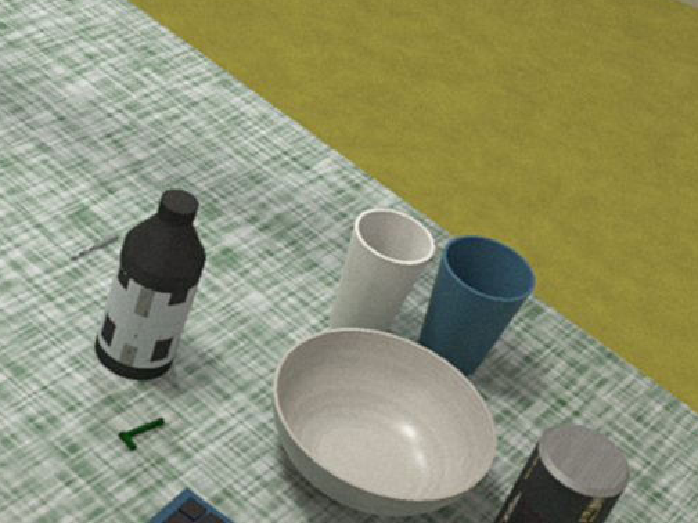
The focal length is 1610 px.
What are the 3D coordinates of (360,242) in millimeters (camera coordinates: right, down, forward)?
(10, -16, 1355)

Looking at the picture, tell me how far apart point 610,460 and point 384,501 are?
7.00 inches

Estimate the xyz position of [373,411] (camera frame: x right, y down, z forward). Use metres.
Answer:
(0.020, 0.126, 1.349)

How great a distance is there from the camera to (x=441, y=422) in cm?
133.9

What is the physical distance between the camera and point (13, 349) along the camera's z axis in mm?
1288

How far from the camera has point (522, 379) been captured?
1.456 meters

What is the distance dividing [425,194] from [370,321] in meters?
1.588

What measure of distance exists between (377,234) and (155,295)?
24.5 centimetres

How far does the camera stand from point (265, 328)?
4.598 ft

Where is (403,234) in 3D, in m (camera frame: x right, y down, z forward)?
(0.048, -0.024, 1.409)

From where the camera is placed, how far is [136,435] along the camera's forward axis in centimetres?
125.4

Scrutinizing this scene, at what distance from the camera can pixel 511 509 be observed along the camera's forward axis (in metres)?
1.260

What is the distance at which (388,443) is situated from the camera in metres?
1.334

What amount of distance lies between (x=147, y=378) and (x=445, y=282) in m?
0.267

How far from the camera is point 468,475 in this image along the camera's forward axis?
50.57 inches

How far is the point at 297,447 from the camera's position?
1217 mm
